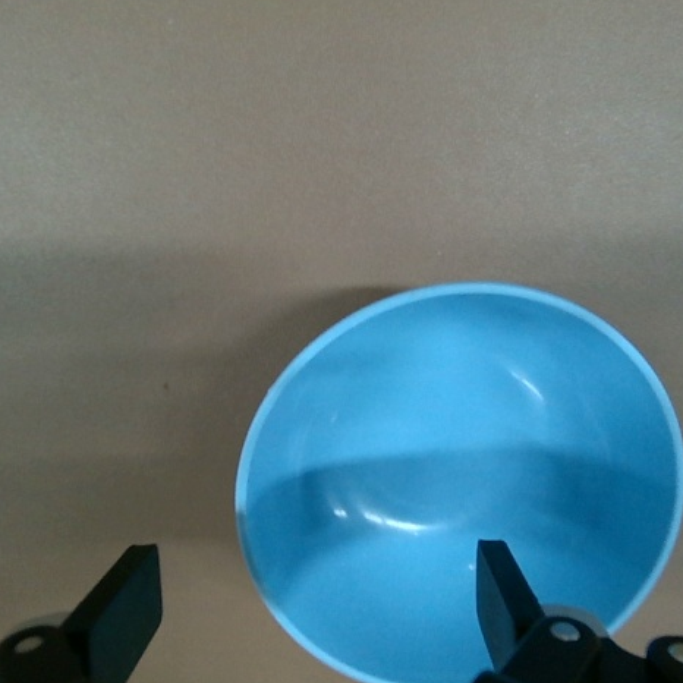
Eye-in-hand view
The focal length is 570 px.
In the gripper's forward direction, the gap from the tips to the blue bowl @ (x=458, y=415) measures 5.0 centimeters.
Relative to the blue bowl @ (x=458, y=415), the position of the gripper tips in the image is lower.
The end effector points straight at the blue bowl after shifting 4.8 centimeters right and 3.1 centimeters up.
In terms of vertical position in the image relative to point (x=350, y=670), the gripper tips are further up.
